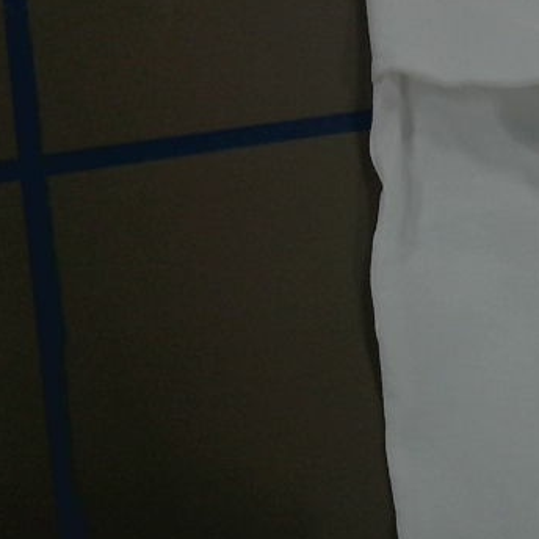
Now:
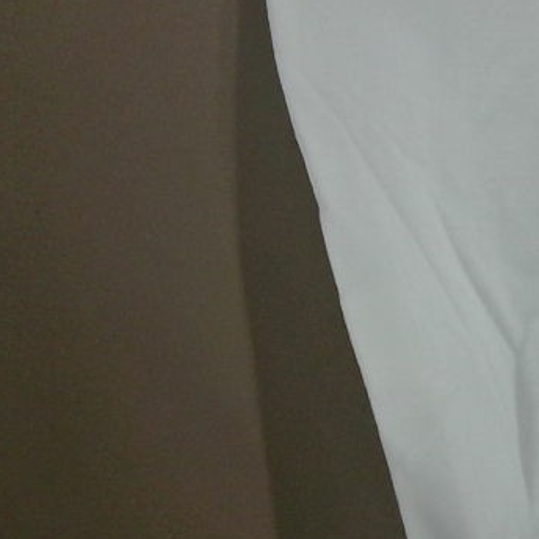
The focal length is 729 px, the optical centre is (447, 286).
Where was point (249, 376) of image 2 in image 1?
out of view
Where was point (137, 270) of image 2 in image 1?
out of view
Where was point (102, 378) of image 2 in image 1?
out of view
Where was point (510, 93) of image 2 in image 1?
out of view
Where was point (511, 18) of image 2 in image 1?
out of view
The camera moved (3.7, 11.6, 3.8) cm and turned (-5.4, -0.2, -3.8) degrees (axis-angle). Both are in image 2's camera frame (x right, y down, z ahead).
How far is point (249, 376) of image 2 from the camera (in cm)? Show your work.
Same point in image 1: out of view, so can't triangulate
Depth ~ 21.5 cm
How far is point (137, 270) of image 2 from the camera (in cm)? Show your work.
Same point in image 1: out of view, so can't triangulate
Depth ~ 21.7 cm
